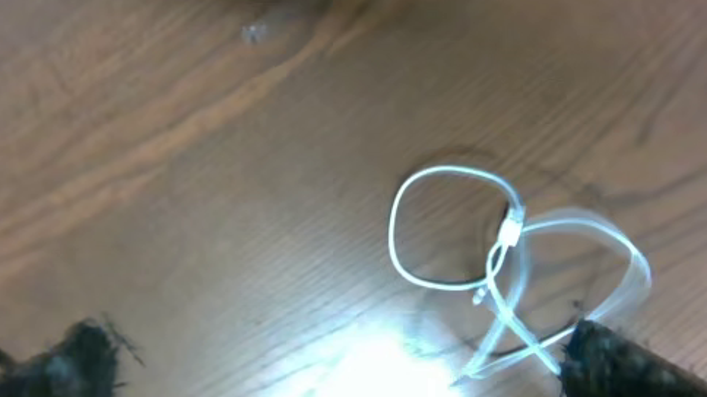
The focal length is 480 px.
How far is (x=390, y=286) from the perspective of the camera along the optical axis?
0.344 metres

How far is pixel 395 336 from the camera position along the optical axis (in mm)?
346

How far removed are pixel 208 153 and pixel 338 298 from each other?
0.140m

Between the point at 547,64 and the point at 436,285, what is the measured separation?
176 millimetres

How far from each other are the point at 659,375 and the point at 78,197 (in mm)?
358

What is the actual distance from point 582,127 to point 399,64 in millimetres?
138

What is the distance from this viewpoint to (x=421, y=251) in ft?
1.129

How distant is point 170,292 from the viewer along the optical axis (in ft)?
1.105

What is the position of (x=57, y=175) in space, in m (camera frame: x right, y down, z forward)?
(-0.214, -0.016, 0.330)

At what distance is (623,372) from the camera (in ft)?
0.249

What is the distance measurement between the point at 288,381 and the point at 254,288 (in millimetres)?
73

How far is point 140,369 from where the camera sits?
338 millimetres

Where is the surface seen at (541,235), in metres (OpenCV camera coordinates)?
(0.135, 0.027, 0.348)

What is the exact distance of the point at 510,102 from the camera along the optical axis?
0.343 m

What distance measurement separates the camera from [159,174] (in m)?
0.333

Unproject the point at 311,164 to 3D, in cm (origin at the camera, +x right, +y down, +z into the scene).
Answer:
(-3.0, -2.5, 33.8)

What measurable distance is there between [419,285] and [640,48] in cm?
23.1

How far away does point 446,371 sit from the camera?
1.143 ft
